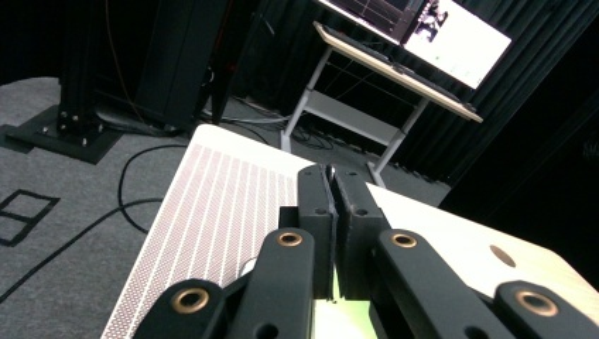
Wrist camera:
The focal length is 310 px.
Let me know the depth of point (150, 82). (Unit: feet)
4.6 ft
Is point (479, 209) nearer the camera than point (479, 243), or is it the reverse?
point (479, 243)
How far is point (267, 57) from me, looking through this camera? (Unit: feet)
7.2 ft
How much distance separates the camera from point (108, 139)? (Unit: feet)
4.4 ft
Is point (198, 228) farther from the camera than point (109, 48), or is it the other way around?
point (109, 48)
